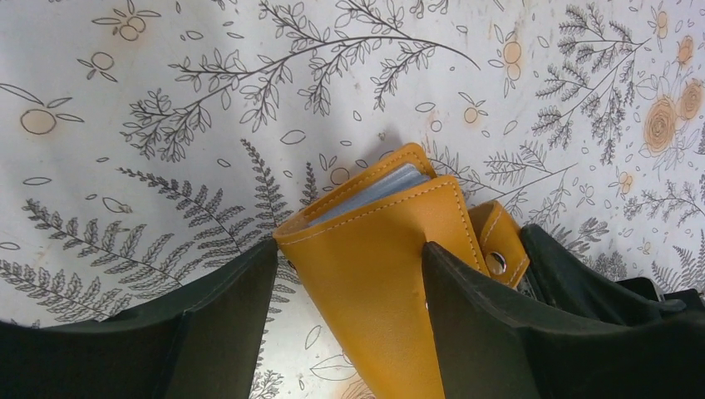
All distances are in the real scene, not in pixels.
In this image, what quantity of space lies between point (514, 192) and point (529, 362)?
163mm

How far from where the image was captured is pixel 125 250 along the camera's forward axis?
129 mm

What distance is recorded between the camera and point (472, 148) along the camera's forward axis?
7.41 inches

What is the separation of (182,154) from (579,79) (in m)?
0.22

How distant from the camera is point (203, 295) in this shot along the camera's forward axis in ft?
0.29

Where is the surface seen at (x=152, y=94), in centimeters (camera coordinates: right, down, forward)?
(-7.1, -3.8, 12.4)

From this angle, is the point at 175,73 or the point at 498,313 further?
the point at 175,73

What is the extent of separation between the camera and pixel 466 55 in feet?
0.58

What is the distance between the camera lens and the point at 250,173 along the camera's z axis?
0.14m

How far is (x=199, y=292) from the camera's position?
91 millimetres

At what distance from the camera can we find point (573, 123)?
21.8 centimetres

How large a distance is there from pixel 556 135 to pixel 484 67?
7.0cm

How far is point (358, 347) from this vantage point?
0.15 metres

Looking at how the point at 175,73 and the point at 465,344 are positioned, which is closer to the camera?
the point at 465,344

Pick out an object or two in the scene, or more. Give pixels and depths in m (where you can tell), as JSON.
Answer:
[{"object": "short clasp strap", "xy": [500, 241]}, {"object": "card holder", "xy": [383, 266], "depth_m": 0.144}, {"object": "credit cards", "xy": [371, 194], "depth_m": 0.152}, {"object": "round metal snap", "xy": [495, 263]}]

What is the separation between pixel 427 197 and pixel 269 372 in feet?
0.35

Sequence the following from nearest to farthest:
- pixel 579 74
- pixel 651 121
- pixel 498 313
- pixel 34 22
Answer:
pixel 498 313
pixel 34 22
pixel 579 74
pixel 651 121

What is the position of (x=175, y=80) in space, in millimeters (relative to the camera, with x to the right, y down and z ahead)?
(-64, -44, 127)
